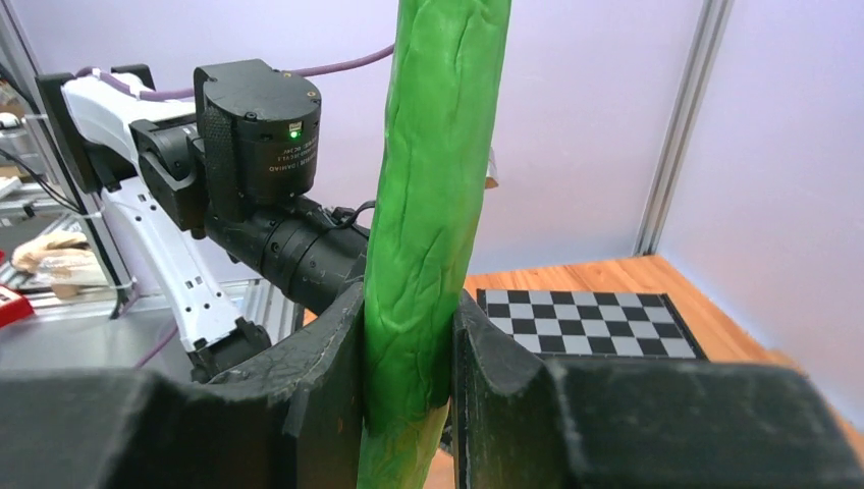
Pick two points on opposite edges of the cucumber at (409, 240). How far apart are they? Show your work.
True size ≈ 2.5 cm
Edge pixels: (371, 235), (470, 248)
Size in the image = sqrt((470 - 371)^2 + (248 - 235)^2) = 100 px
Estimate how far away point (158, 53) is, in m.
0.609
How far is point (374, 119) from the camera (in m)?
0.709
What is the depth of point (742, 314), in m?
0.718
